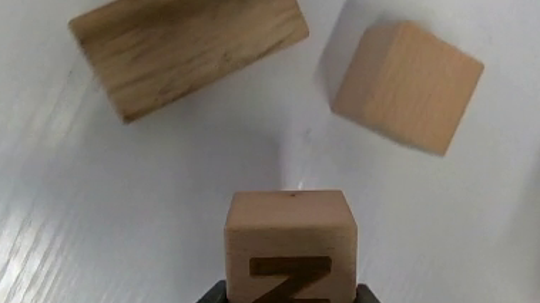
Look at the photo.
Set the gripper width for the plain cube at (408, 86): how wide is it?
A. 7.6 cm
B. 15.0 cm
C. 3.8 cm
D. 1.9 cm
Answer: C.
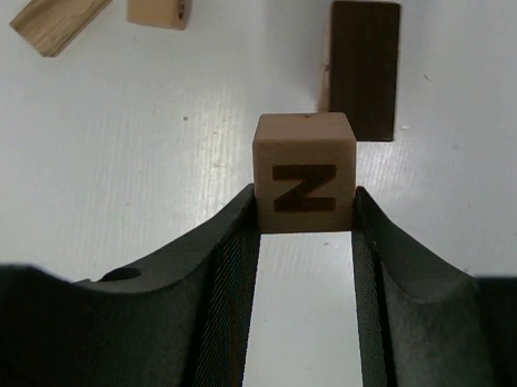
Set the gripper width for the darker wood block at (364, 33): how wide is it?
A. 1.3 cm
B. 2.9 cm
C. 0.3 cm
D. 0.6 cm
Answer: B.
